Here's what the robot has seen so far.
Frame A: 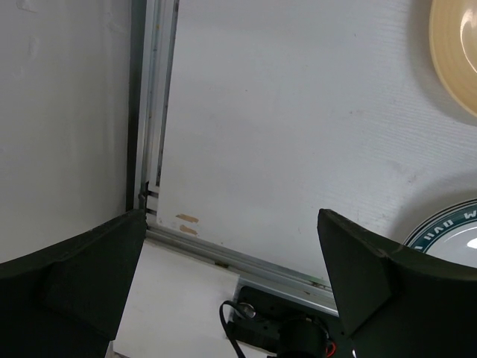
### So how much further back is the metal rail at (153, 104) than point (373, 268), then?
28.1 cm

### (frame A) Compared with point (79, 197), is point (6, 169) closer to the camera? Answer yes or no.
Yes

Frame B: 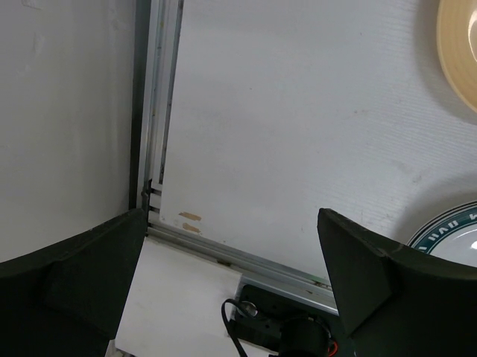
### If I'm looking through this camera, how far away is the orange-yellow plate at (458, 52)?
24.2 cm

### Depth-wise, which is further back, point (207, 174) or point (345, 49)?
Point (207, 174)

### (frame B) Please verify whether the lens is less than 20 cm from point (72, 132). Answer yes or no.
No

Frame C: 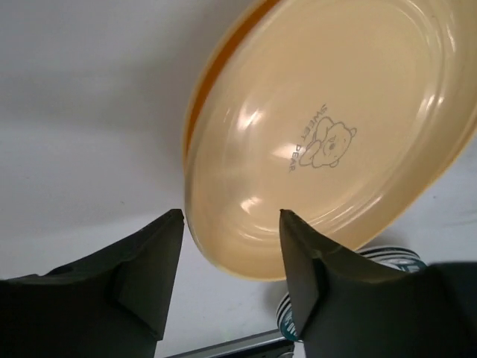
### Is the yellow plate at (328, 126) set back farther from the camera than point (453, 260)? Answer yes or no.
No

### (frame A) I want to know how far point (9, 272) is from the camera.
7.1 cm

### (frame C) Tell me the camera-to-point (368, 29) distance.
14.9 cm

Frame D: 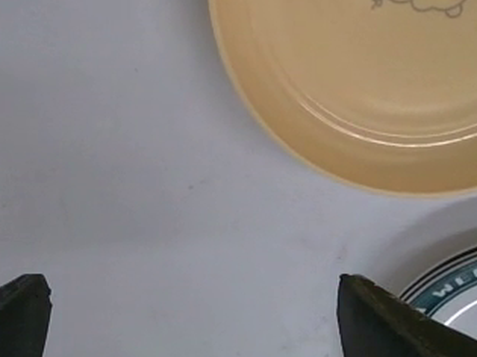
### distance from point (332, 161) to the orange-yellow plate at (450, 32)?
8.0 cm

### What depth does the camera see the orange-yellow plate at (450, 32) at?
28.6 cm

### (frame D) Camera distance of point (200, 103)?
30.8 cm

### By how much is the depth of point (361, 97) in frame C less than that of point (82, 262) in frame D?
18.1 cm

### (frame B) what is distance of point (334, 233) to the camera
12.4 cm

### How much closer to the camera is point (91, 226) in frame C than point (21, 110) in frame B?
4.6 cm

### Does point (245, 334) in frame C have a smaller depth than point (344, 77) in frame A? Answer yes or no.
No

